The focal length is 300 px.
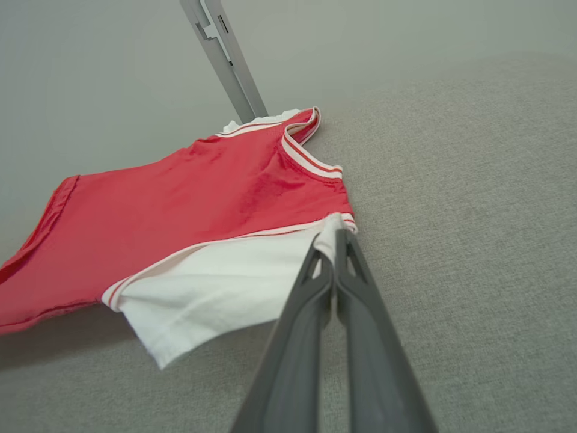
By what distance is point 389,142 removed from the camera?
11.87 inches

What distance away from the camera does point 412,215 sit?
0.222 m

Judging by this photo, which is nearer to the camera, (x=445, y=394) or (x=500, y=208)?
(x=445, y=394)

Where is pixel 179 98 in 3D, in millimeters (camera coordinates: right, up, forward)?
(-266, 291, 764)

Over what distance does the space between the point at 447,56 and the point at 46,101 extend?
0.981 m

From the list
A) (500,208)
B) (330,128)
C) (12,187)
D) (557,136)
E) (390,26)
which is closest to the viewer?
(500,208)

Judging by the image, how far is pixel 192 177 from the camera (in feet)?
1.270

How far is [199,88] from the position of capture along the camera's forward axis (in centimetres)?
74.4

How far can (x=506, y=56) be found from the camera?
37.6 centimetres

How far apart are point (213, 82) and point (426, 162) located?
0.625 meters

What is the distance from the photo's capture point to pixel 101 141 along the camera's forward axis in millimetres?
854

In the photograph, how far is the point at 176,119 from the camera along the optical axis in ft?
2.629

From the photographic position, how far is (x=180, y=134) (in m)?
0.828

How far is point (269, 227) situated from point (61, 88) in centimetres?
80.5

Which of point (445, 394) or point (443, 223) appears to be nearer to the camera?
point (445, 394)

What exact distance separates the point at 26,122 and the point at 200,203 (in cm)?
80.6

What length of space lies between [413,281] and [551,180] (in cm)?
13.5

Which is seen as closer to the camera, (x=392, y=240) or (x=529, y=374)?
(x=529, y=374)

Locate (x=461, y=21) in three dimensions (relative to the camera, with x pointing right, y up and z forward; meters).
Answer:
(0.375, 0.424, 0.595)

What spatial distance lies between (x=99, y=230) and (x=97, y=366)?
0.174m

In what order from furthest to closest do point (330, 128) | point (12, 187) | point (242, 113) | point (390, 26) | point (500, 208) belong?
point (12, 187)
point (242, 113)
point (390, 26)
point (330, 128)
point (500, 208)

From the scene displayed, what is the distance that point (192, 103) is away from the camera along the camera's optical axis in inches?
30.31

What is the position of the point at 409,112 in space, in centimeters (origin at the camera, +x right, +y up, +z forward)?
(14.2, 12.2, 33.4)
